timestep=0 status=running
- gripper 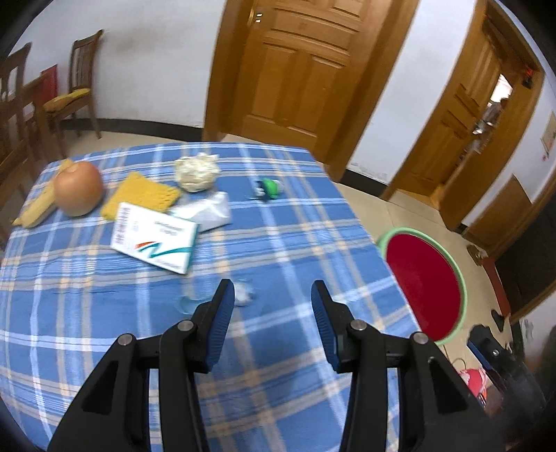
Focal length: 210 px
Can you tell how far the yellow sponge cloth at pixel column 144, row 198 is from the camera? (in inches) ~8.7 inches
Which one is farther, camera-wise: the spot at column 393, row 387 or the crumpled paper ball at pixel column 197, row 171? The crumpled paper ball at pixel column 197, row 171
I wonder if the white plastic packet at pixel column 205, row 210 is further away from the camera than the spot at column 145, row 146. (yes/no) No
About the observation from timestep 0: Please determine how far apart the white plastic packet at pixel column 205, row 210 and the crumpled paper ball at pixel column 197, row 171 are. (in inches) ~2.2 inches
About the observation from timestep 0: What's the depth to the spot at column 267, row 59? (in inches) ~41.4 inches
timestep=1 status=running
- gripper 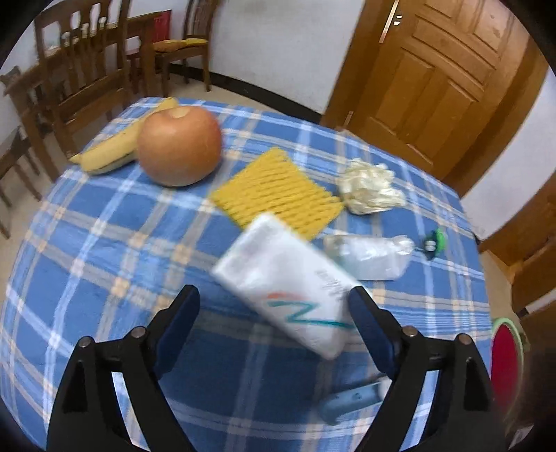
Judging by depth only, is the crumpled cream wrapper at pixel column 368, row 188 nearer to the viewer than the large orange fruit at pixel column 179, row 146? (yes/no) No
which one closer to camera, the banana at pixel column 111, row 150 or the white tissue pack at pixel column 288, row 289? The white tissue pack
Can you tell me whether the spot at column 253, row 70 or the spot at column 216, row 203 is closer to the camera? The spot at column 216, row 203
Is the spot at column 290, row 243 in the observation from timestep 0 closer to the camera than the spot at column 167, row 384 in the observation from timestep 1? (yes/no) No
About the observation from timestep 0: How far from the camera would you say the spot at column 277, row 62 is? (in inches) ~41.8 inches
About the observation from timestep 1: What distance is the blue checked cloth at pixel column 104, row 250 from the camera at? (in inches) ~4.9 inches
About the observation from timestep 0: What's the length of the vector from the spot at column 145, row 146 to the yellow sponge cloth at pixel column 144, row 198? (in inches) ~6.2 inches
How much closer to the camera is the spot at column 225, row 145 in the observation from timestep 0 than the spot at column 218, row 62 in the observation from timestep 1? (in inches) 35.2 inches
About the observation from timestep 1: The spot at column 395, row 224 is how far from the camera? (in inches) ~7.6 inches
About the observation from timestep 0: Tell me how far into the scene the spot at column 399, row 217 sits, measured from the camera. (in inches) ~54.5 inches
